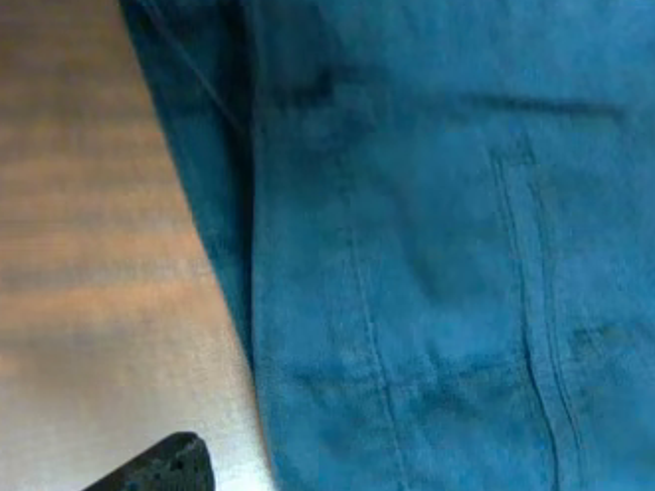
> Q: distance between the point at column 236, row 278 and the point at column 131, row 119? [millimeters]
58 mm
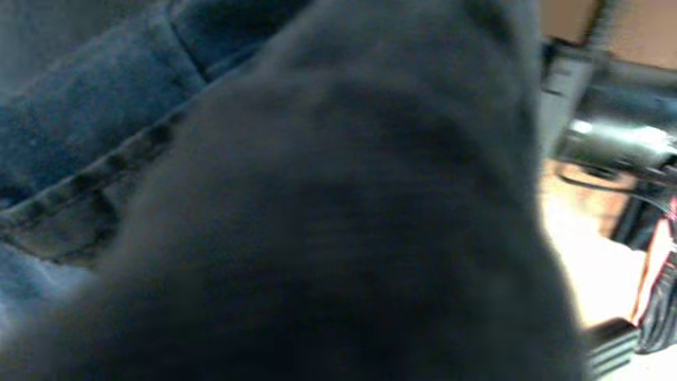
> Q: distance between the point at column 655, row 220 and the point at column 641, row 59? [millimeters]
178 mm
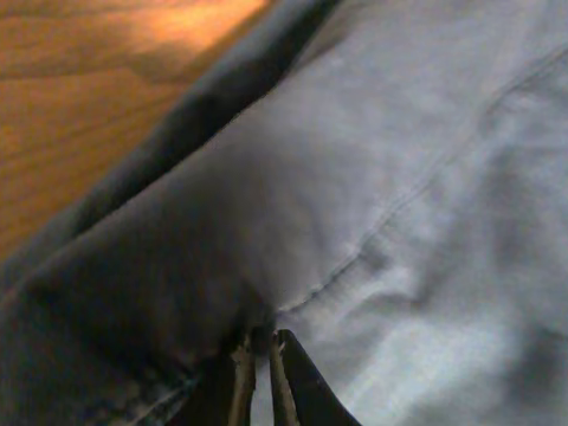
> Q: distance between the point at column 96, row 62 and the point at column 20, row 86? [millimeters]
20 mm
